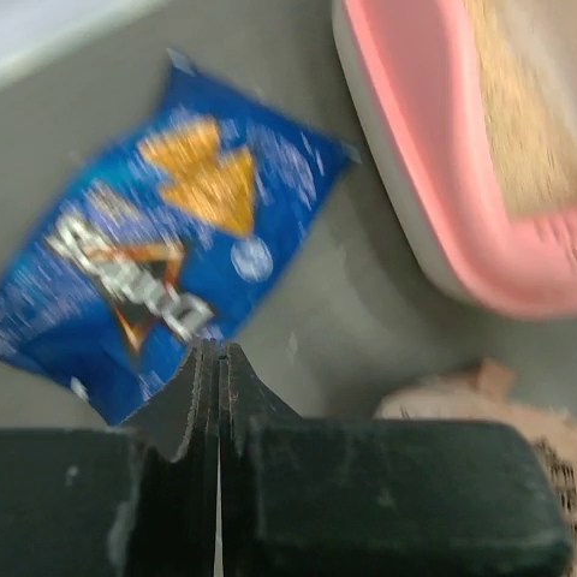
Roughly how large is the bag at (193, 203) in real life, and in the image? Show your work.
Real span ≈ 27.2 cm
Opposite edges: (58, 381), (267, 107)
Span in pixels = √((267 - 58)² + (381 - 107)²) = 345 px
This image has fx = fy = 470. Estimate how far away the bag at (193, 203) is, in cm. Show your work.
Depth = focal length × real span / span in pixels = 470 × 27.2 / 345 = 37.1 cm
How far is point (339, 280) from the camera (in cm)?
40.7
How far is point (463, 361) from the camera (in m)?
0.408
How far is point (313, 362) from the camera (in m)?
0.392
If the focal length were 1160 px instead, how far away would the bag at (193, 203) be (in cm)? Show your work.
Depth = focal length × real span / span in pixels = 1160 × 27.2 / 345 = 91.5 cm
